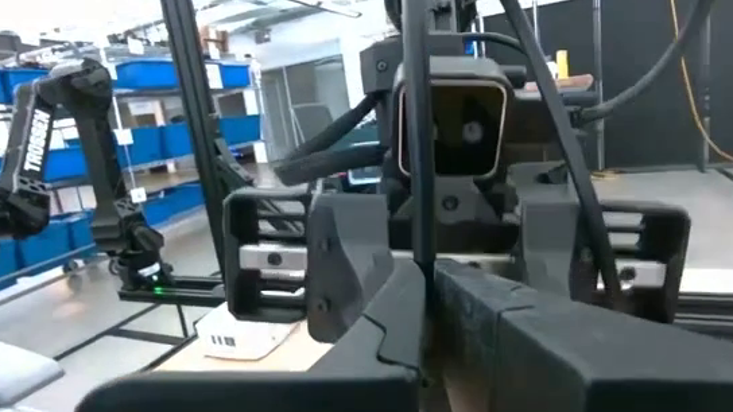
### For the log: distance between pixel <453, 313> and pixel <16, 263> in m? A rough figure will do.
3.6 meters

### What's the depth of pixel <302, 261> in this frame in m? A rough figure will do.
0.2 meters

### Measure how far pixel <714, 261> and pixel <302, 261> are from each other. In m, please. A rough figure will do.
2.6 meters

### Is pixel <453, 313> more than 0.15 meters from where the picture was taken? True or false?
False

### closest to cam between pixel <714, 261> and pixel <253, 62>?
Pixel <714, 261>

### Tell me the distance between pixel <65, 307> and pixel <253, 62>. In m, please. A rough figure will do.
2.5 meters

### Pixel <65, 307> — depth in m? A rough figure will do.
3.0 meters

